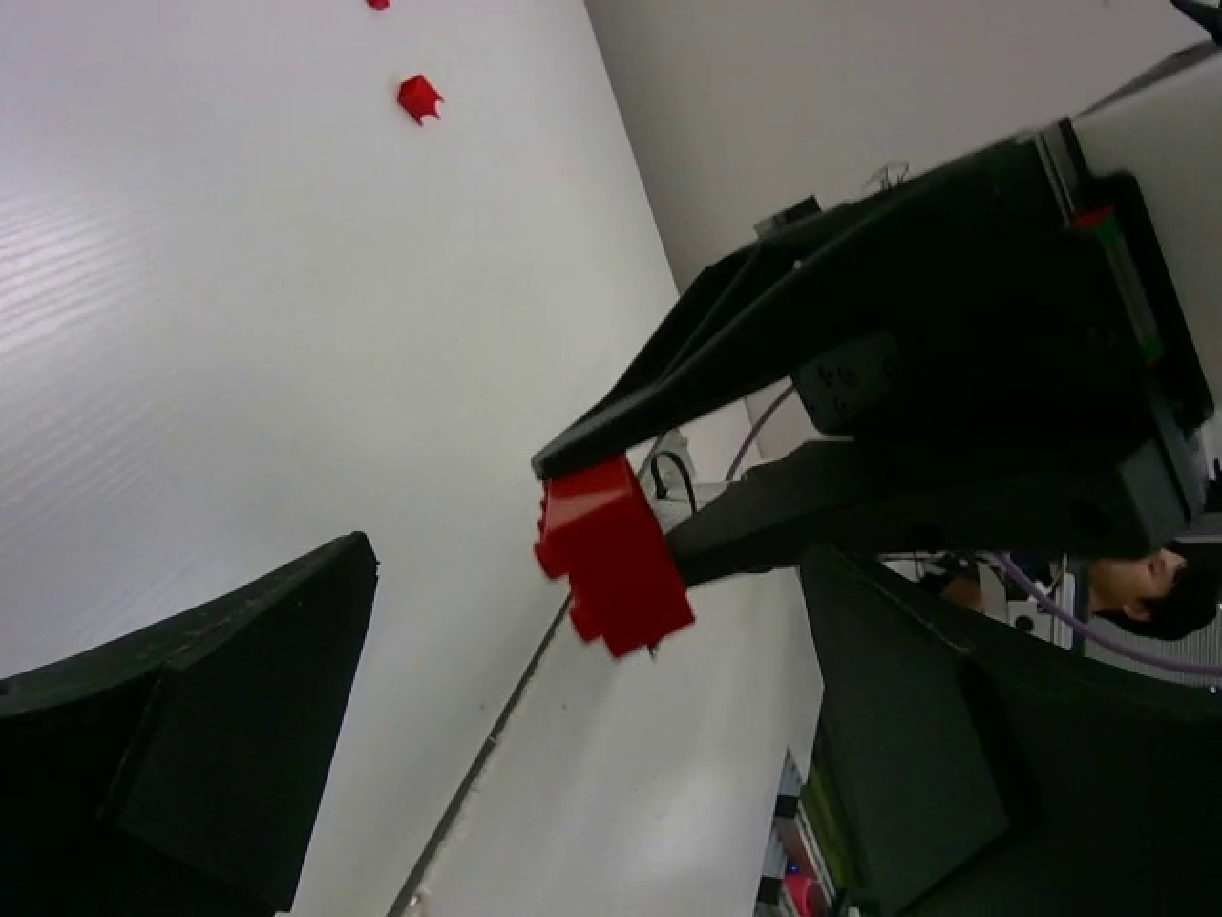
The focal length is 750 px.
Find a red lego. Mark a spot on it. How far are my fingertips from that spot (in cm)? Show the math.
Where the fingertips would meet: pixel (584, 552), depth ≈ 14.9 cm
Red lego: pixel (600, 533), depth ≈ 14.7 cm
Forward = object depth - fingertip depth = 14.7 - 14.9 = -0.2 cm
Right of the fingertips ≈ 0.3 cm
Down from the fingertips ≈ -0.4 cm
Total distance = √(forward² + right² + down²) = √((-0.2)² + 0.3² + (-0.4)²) = 0.5 cm
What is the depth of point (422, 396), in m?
0.450
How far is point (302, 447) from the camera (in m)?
0.370
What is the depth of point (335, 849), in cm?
36.4
